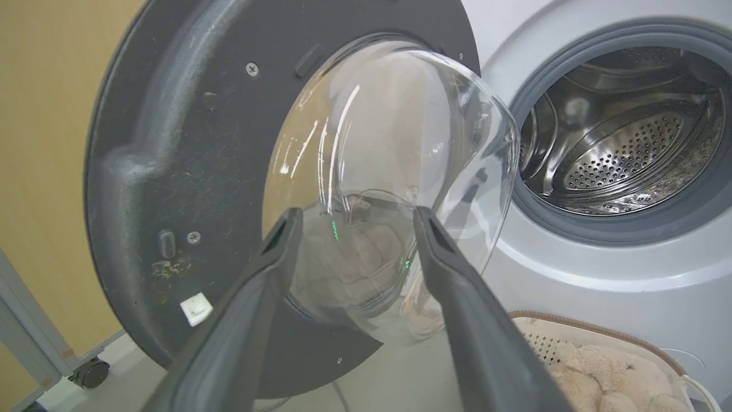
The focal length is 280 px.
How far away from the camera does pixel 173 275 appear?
0.167 m

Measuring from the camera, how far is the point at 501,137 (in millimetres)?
274

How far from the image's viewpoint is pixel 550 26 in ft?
1.245

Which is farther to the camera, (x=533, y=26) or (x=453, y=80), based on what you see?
(x=533, y=26)

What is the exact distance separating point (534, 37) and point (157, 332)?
544mm

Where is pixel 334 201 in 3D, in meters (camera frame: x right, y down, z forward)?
(-0.021, 0.002, 0.198)

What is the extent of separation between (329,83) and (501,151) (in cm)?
18.4

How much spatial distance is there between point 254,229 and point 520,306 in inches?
22.84

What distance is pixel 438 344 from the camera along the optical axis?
0.665 metres

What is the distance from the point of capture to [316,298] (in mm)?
222

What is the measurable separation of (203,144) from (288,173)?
0.183 feet

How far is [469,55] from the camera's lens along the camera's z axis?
13.40 inches

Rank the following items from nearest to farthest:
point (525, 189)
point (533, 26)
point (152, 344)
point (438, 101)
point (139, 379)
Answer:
point (152, 344) < point (438, 101) < point (533, 26) < point (525, 189) < point (139, 379)

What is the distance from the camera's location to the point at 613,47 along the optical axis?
35.7cm

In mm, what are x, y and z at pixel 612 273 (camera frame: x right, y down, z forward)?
(441, 132, 477)

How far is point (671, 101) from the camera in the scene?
58.0 cm

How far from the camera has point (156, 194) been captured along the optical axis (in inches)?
5.91

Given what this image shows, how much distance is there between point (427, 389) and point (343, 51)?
2.117 ft

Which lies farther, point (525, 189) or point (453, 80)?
point (525, 189)

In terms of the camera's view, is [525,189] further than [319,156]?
Yes

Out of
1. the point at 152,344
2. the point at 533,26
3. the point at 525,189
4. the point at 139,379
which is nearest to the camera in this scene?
the point at 152,344

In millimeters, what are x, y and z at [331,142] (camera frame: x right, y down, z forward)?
(-23, -39, 194)

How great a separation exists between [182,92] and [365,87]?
0.113 m
